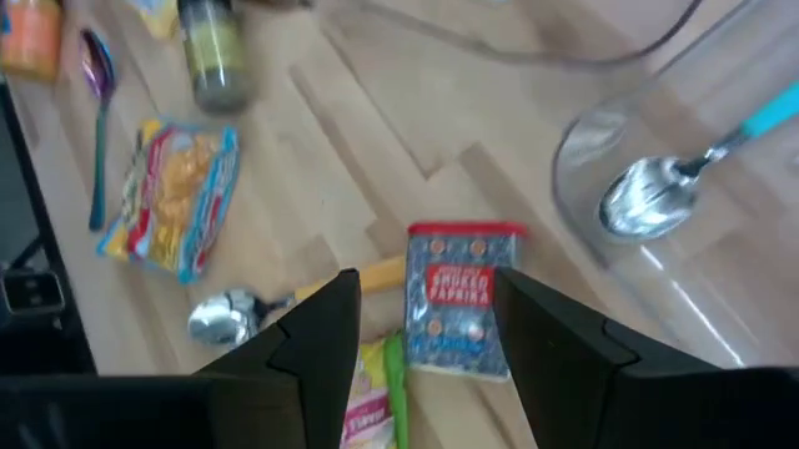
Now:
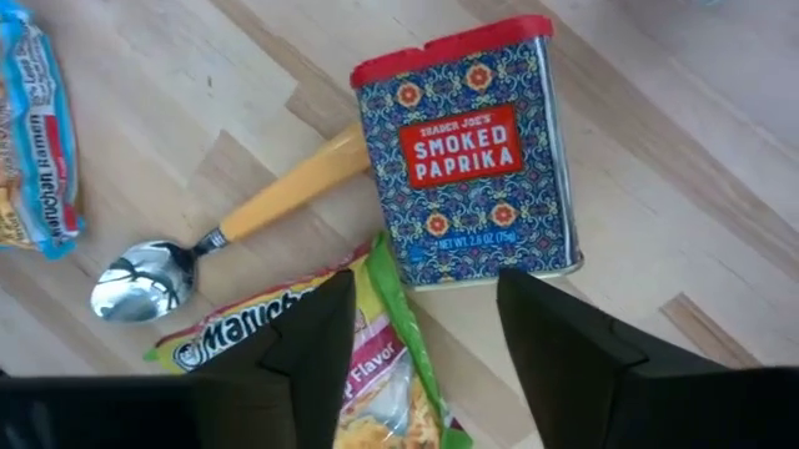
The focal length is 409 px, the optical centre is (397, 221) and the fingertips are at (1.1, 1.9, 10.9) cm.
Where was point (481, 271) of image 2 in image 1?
[454, 364]
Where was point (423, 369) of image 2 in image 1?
[400, 438]
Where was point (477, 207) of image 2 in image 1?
[461, 323]
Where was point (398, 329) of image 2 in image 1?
[392, 401]
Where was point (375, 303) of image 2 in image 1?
[381, 374]
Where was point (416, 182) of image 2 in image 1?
[429, 298]
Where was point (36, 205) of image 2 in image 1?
[189, 245]
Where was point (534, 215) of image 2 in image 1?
[493, 338]
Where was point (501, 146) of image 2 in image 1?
[482, 290]
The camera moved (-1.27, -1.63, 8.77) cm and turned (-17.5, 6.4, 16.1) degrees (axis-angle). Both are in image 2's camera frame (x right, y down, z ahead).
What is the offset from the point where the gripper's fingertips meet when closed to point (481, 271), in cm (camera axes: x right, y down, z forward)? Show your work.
Match in image 1: (454, 364)
Lens distortion: small
Corrected for the turn = (454, 364) rotated by (17.5, -6.4, -16.1) degrees = (425, 221)
Disparity in x = 425 - 481 = -56 px
Pixels from centre = 425 - 397 = 28 px
Depth = (focal length × move right - pixels from centre × move ahead) / disparity = (409 × (-1.27) - 28 × 8.77) / (-56) = (-519.43 - 245.56) / (-56) = -764.99 / (-56) = 13.7 cm
Right of the camera = (x - centre x) × depth / focal length = (481 - 397) × 13.7 / 409 = 2.8 cm
Down from the camera = (y - centre y) × depth / focal length = (271 - 221) × 13.7 / 409 = 1.7 cm
Offset = (right, down, depth) - fingertips = (2.8, 1.7, 13.7) - (1.1, 1.9, 10.9) = (1.7, -0.2, 2.8) cm
Is that point where the fingertips would close? no
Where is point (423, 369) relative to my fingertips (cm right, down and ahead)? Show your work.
Match in image 1: (400, 438)
Lens distortion: small
Corrected for the turn = (400, 438) rotated by (17.5, -6.4, -16.1) degrees = (394, 295)
Disparity in y = 295 - 369 = -74 px
Pixels from centre = 295 - 221 = 74 px
Depth = (focal length × move down - pixels from centre × move ahead) / disparity = (409 × (-1.63) - 74 × 8.77) / (-74) = (-666.67 - 648.98) / (-74) = -1315.65 / (-74) = 17.8 cm
Right of the camera = (x - centre x) × depth / focal length = (423 - 397) × 17.8 / 409 = 1.1 cm
Down from the camera = (y - centre y) × depth / focal length = (369 - 221) × 17.8 / 409 = 6.4 cm
Offset = (right, down, depth) - fingertips = (1.1, 6.4, 17.8) - (1.1, 1.9, 10.9) = (0.0, 4.5, 6.9) cm
Is that point where the fingertips would close? no
